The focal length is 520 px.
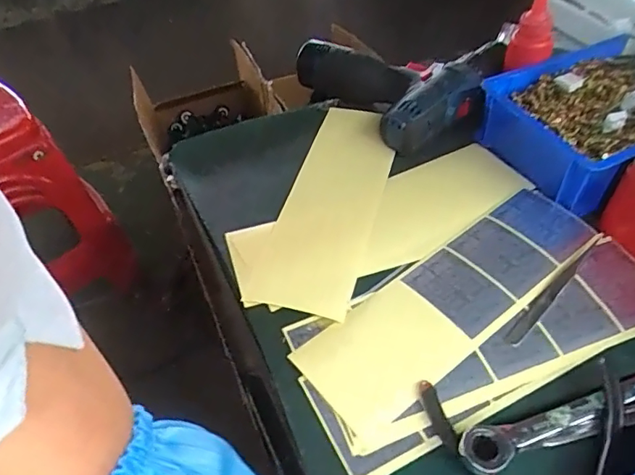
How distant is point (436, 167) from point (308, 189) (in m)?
0.134

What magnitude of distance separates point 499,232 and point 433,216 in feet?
0.192

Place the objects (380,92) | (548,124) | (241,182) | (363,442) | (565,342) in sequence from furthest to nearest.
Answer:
(380,92) > (241,182) > (548,124) > (565,342) > (363,442)

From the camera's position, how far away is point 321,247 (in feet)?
1.574

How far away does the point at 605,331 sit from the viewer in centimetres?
38.7

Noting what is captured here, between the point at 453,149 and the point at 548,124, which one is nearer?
the point at 548,124

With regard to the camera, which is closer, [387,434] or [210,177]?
[387,434]

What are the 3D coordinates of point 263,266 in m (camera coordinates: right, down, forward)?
(-0.049, 0.027, 0.473)

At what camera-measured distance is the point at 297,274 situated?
1.560 ft

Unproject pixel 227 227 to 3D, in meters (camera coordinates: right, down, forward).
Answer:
(-0.082, -0.010, 0.472)

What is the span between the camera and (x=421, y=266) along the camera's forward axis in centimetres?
43.3

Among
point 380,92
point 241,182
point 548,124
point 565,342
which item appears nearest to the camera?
point 565,342

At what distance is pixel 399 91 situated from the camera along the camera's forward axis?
0.561 metres

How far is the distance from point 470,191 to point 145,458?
0.387 m

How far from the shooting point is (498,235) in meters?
0.449

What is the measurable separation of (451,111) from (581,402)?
30.1 centimetres

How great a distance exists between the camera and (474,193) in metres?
0.487

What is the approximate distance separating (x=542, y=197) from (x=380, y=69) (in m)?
0.225

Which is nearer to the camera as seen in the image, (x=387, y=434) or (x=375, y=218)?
(x=387, y=434)

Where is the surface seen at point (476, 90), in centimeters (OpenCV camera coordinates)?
(15.8, -14.5, 51.4)

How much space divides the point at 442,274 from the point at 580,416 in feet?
0.466

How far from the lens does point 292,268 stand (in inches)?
18.72

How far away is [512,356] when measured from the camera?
377mm
